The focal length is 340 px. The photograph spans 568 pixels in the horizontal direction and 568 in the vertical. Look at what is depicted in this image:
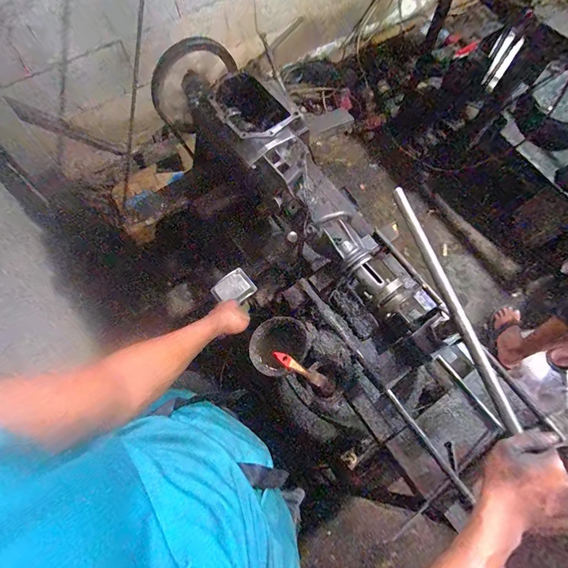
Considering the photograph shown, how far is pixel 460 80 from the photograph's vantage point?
156.7 cm

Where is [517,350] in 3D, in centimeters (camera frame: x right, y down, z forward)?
(84.5, 24.2, 123.2)

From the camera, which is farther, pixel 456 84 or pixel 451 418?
pixel 456 84

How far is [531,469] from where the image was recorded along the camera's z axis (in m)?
0.394

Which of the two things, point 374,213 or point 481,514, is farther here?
point 374,213

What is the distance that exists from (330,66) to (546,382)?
176.9cm

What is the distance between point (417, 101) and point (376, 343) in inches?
58.76

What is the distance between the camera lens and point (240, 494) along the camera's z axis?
1.212ft

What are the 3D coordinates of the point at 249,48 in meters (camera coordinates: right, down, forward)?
(-0.161, -1.087, 1.569)

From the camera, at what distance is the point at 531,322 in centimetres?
135.3

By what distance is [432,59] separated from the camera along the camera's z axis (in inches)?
64.37

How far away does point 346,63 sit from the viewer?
177.8cm

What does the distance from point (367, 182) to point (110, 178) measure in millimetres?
1212

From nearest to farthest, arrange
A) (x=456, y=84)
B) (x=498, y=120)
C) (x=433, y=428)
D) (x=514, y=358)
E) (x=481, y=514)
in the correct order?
1. (x=481, y=514)
2. (x=433, y=428)
3. (x=514, y=358)
4. (x=498, y=120)
5. (x=456, y=84)

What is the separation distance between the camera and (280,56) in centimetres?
168.9

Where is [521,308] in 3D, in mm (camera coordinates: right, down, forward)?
(971, 100, 1393)

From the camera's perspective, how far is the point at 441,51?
1617 millimetres

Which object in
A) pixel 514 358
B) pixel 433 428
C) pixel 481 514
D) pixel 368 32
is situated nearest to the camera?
pixel 481 514

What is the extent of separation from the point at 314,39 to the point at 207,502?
80.92 inches

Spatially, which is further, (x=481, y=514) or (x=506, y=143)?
(x=506, y=143)

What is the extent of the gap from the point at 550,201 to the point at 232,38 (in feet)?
4.926

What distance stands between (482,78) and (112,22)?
152.3cm

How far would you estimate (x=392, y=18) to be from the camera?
6.110 feet
